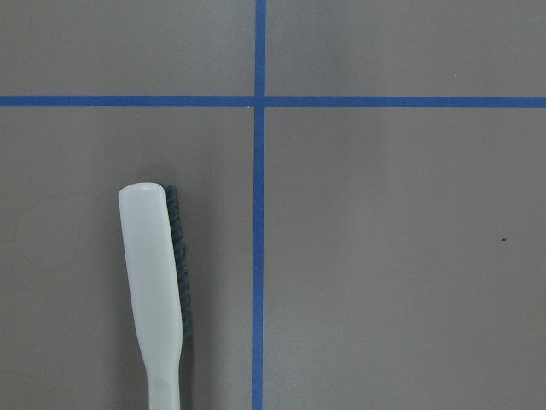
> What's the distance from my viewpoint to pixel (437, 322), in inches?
14.5 inches
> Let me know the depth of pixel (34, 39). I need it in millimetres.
378 millimetres
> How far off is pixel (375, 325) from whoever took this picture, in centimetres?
36.8 centimetres
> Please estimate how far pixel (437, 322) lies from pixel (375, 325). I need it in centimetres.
5.7 centimetres
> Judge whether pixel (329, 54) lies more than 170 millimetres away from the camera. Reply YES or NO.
YES
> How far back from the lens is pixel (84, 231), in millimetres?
373 millimetres
